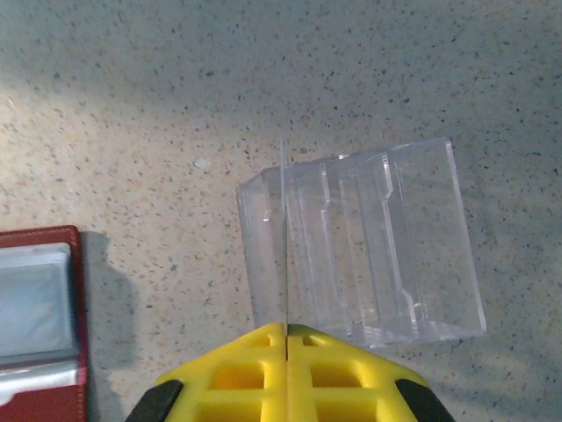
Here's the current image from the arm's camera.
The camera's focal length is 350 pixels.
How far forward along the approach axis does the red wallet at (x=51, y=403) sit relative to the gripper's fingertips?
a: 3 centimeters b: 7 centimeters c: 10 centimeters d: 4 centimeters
b

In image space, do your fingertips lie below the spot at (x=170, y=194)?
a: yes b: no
a

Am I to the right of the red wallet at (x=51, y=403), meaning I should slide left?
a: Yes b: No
a

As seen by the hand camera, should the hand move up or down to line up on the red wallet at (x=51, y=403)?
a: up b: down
b

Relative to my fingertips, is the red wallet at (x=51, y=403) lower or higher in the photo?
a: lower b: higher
a

